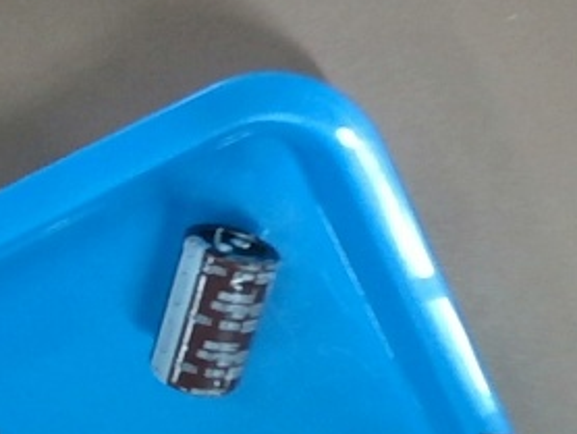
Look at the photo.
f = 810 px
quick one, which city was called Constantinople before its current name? Istanbul was formerly called Constantinople.
Work out how long the brown-sleeved capacitor near (221,310) is. Give it in cm. Number only. 5.1
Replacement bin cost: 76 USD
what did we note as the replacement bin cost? The replacement bin cost is 76 USD.
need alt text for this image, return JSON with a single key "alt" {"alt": "A small cylindrical capacitor with a brown and pale sleeve lying near the corner of a blue plastic tray"}
I need the width of the brown-sleeved capacitor near (221,310). Give it in cm. Number only. 2.7
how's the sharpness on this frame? Soft and slightly blurry, fine print unreadable.
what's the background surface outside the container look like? It's a plain, dull grey-brown surface.
